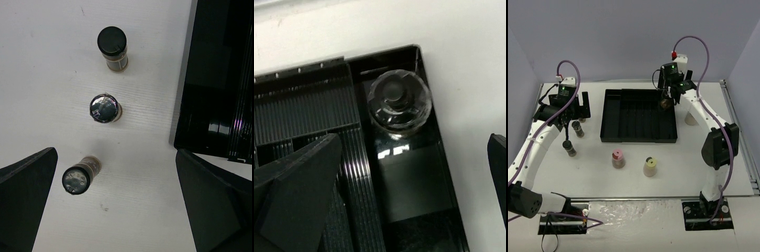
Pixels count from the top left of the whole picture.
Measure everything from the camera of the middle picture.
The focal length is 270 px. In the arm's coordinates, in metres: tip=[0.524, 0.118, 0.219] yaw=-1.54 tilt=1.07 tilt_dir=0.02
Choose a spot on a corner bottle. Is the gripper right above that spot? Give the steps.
Corner bottle: pixel (397, 103)
Going straight down, the gripper lands at: (412, 153)
Error right in the image ≈ -0.012 m
Error up in the image ≈ 0.036 m
Image right, in the arm's axes = (cos(yaw), sin(yaw)) = (cos(-1.54), sin(-1.54)) = (0.031, -1.000)
Image up, in the arm's axes = (-sin(yaw), cos(yaw)) = (1.000, 0.031)
Move = error right · image right + error up · image up = -0.012 · (0.031, -1.000) + 0.036 · (1.000, 0.031) = (0.036, 0.013) m
Goal = tip + move = (0.524, 0.118) + (0.036, 0.013) = (0.560, 0.131) m
Distance to move = √(0.036² + 0.013²) = 0.038 m
Lined up (within 0.02 m)? 0.038 ≥ 0.02, so no
